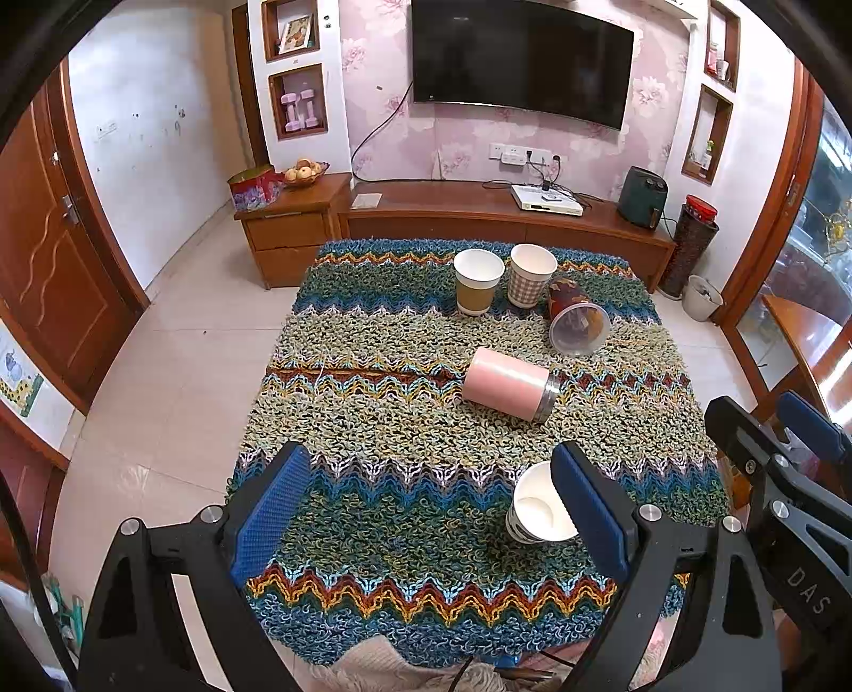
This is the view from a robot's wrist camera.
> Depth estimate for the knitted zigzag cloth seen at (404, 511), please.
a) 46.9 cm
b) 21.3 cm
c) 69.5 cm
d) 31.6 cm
d
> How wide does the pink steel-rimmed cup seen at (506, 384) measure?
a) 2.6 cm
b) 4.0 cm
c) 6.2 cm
c
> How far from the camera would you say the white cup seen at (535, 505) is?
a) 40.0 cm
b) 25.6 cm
b
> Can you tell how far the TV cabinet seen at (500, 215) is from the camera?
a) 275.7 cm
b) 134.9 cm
b
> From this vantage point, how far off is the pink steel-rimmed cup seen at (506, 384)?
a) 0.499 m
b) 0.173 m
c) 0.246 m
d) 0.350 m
d
